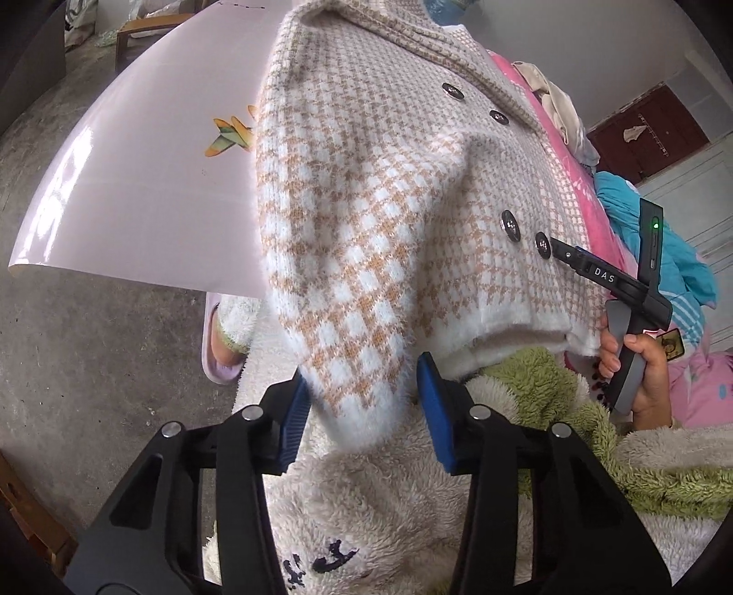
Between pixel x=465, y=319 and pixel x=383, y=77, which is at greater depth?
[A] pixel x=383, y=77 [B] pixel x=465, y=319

[A] pixel x=383, y=77

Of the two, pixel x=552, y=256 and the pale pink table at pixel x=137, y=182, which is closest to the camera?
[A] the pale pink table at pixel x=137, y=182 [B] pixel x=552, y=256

[A] the pale pink table at pixel x=137, y=182

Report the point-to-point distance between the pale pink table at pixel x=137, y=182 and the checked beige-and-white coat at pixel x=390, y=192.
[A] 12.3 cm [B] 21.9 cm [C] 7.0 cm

[A] 12.3 cm

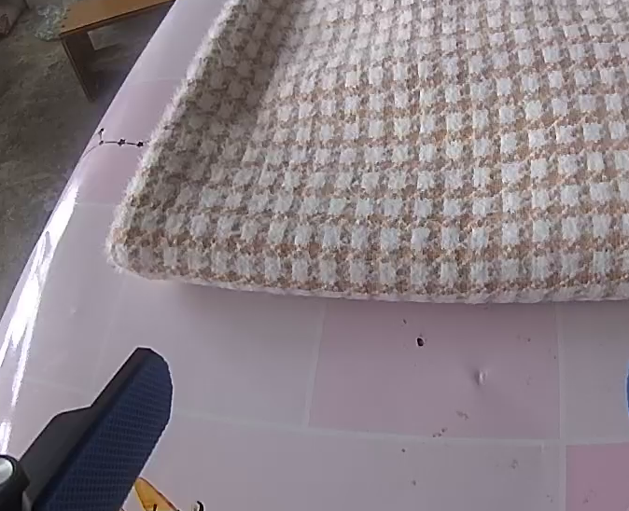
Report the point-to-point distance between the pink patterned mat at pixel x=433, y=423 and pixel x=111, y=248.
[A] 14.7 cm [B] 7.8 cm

[A] 14.7 cm

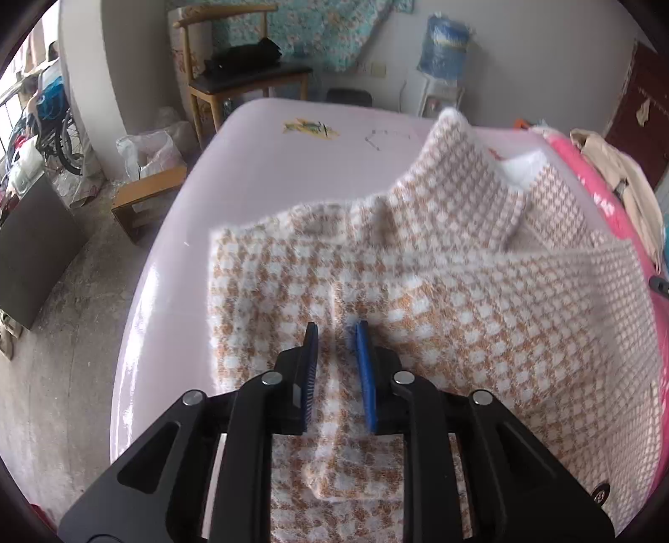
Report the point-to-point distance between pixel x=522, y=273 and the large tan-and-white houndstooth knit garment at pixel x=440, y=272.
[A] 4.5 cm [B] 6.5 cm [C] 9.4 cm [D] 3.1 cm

[B] 6.5 cm

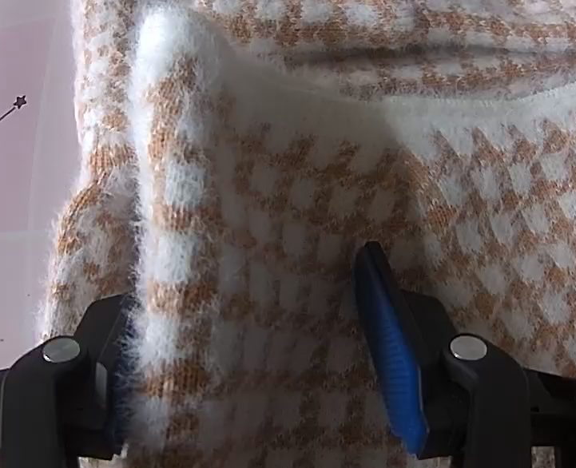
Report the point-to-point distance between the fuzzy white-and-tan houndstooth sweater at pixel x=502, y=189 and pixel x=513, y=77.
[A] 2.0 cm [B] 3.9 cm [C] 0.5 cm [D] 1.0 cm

[B] 3.9 cm

